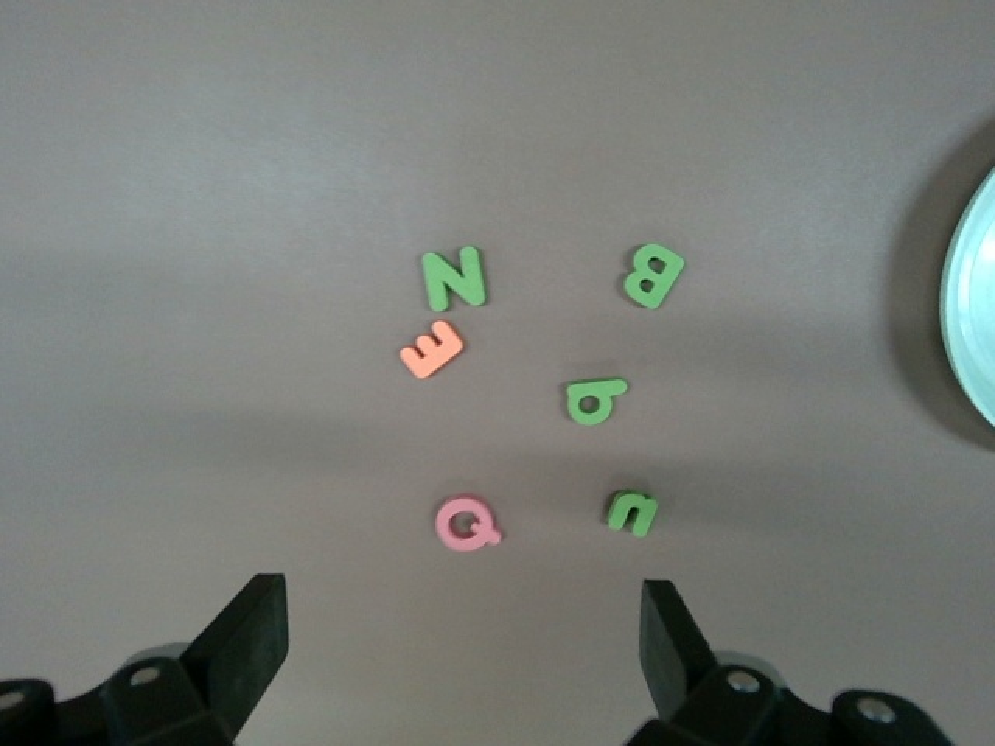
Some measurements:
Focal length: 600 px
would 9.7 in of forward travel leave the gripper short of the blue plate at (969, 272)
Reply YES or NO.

NO.

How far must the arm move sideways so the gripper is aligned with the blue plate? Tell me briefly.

Close to 10.0 in to the right.

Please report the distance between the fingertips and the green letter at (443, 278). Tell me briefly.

7.8 in from the fingertips.

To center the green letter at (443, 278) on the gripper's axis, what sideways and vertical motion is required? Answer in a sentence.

Shift 0.8 in to the left and 4.0 in up.

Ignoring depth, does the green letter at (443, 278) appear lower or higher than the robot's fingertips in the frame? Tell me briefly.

The green letter at (443, 278) is higher in the frame.

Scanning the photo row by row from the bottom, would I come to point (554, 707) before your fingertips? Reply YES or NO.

YES.

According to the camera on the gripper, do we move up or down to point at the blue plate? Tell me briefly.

Needs to go up.

